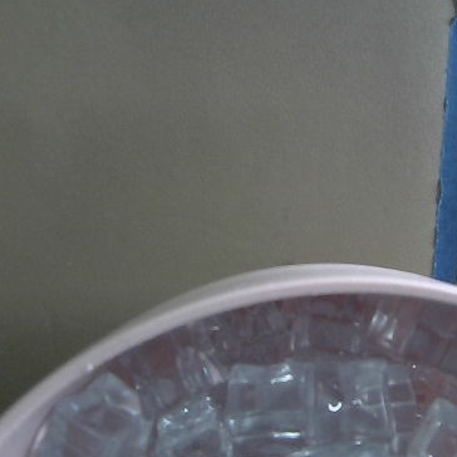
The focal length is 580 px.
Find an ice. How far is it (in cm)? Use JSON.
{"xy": [192, 442], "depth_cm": 17.3}
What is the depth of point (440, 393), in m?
0.173
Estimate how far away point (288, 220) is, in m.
0.220
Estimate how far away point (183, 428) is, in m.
0.173
